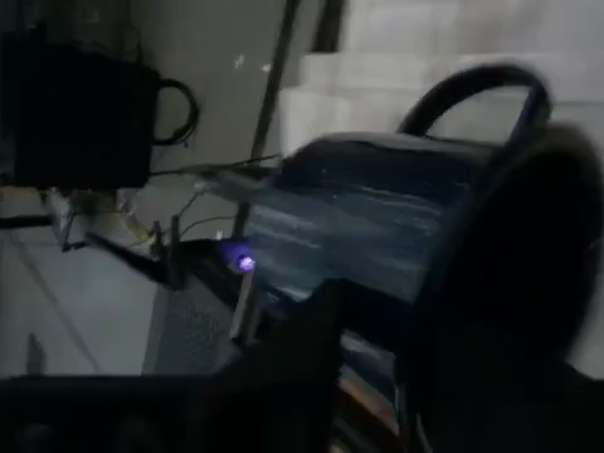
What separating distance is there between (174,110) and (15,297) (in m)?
2.895

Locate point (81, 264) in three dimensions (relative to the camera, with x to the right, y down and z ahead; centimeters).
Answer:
(-142.7, 25.1, 280.0)

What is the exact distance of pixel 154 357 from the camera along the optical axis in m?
0.789

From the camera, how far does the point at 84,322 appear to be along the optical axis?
2856 mm

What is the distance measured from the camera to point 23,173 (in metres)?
1.810

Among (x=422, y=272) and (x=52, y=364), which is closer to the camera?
(x=422, y=272)

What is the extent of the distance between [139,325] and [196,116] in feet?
4.048

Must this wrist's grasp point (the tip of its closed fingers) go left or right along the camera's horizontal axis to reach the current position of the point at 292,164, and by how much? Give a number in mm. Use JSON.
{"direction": "left", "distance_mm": 24}

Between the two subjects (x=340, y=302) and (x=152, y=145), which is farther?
(x=152, y=145)

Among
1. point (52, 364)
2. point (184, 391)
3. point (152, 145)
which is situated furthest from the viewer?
point (52, 364)

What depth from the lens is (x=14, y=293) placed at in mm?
3820

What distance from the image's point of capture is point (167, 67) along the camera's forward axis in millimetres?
1955

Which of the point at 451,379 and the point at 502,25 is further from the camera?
the point at 502,25

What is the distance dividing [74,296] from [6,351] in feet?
5.783

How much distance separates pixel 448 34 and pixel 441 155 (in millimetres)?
111

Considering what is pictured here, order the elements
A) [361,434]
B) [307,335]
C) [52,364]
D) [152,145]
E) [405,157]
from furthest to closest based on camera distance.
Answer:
[52,364]
[152,145]
[361,434]
[405,157]
[307,335]

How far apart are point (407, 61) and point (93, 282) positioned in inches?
113.61

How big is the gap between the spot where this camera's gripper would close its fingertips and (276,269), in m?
0.031

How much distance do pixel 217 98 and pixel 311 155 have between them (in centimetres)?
172.0

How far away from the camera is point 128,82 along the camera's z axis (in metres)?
1.991

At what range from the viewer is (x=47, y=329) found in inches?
132.15

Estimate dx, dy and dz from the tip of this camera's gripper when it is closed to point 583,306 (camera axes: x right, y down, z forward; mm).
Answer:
(85, 10, 35)

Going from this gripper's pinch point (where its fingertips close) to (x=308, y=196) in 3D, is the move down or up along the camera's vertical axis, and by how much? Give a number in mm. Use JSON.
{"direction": "up", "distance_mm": 28}

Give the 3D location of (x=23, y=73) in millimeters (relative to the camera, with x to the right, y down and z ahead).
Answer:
(-1086, -600, 1714)

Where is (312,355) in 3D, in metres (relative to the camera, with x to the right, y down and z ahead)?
(0.002, 0.021, 0.065)

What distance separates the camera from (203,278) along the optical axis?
26.19 inches

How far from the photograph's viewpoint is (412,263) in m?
0.088
